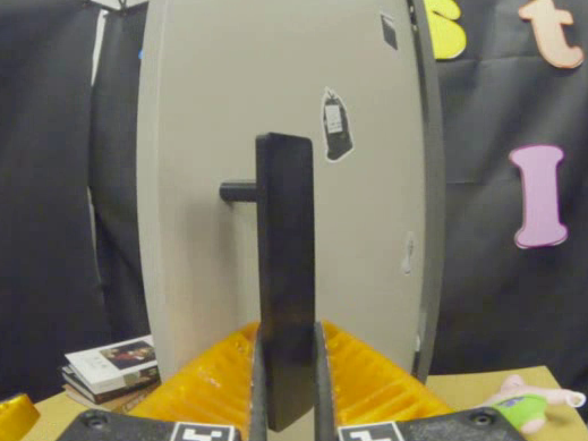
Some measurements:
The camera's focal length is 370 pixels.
> Determine whether the small plush toy seen at (x=526, y=406) is located at a distance greater than 0.26 m from the camera. (Y/N)
Y
> How much distance separates the camera from pixel (x=448, y=308)? Measure in metres. Number only.
0.958
> Which of pixel (x=198, y=378) and pixel (x=114, y=319) is the camera farther from?
pixel (x=114, y=319)
> Is pixel (x=585, y=91) in front of pixel (x=279, y=337), as seen from the camera? (Y/N)
N
> distance camera pixel (x=503, y=279)
Measure in metres. Number only.
0.904
> Distance of pixel (x=15, y=176) from the lens? Measure in metres. Number only.
0.846
> distance pixel (x=279, y=337) and the small plush toy seen at (x=526, y=406)
Measure in metres. Number only.
0.788
